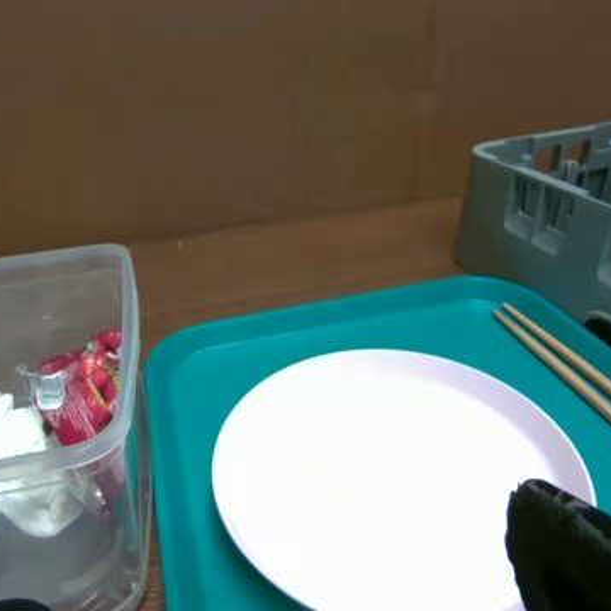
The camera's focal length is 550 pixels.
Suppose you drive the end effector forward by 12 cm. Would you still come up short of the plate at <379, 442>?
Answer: yes
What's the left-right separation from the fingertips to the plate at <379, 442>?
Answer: Taken left-right from the claw, the plate at <379, 442> is located 0.075 m to the right.
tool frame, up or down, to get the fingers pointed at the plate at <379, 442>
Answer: In the tool frame, the vertical direction toward the plate at <379, 442> is down.
